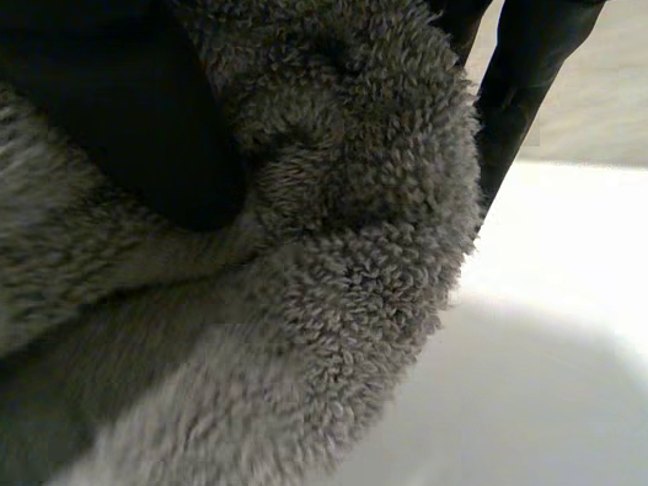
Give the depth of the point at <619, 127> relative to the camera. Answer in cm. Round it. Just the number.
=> 43
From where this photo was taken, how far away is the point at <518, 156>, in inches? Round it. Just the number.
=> 19
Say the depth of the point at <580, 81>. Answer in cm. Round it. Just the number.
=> 44
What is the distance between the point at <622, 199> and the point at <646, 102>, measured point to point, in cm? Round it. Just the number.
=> 15
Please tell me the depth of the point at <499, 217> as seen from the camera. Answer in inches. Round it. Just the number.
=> 11
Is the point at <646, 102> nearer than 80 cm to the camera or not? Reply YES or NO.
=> YES
